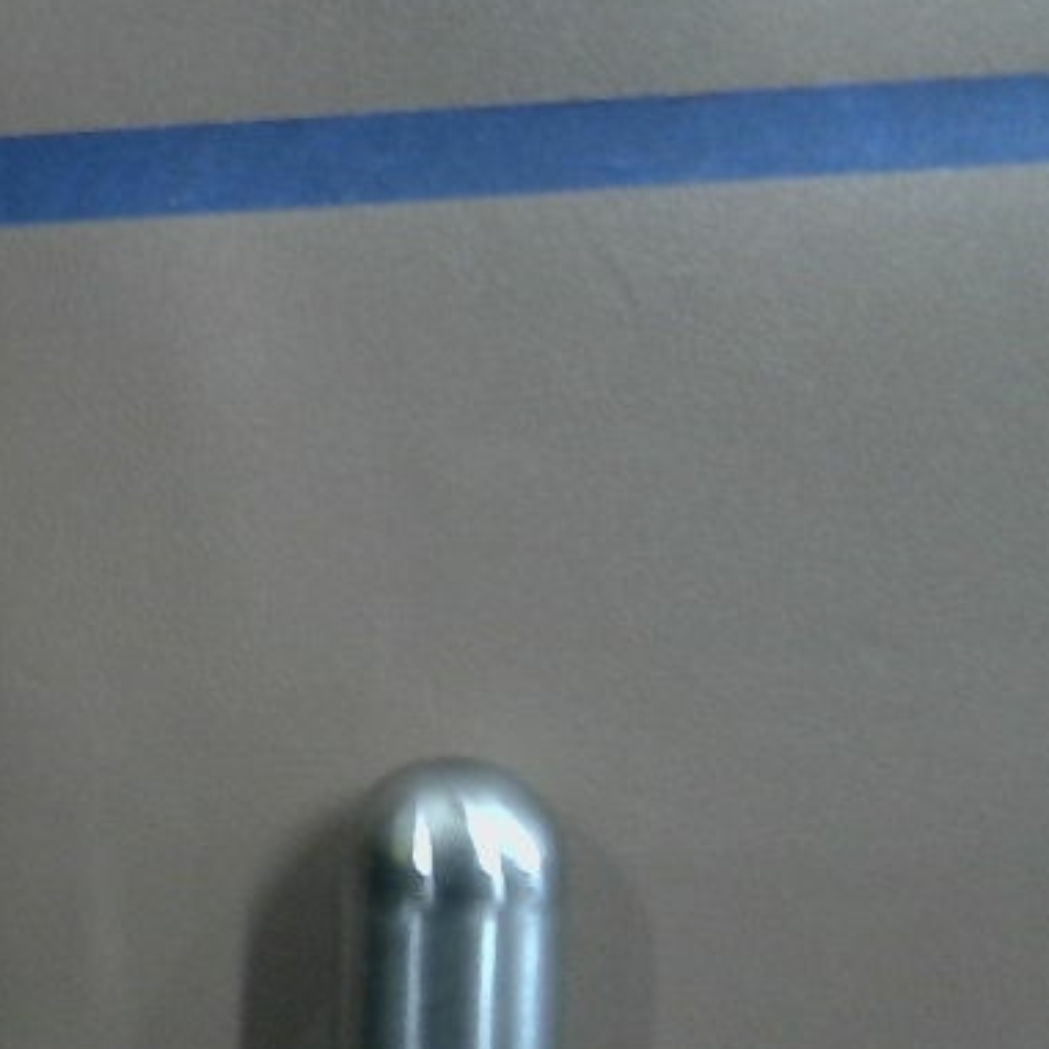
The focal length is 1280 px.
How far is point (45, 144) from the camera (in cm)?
14.4
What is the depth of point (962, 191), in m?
0.14
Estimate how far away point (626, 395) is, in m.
0.14
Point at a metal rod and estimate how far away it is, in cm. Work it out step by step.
Pixel: (461, 868)
Edges: (359, 988), (555, 994)
Size in pixels = sqrt((555 - 359)**2 + (994 - 988)**2) = 196 px
Physical size ~ 2.1 cm
Depth = focal length * physical size / size in pixels = 1280 * 2.1 / 196 = 13.7 cm
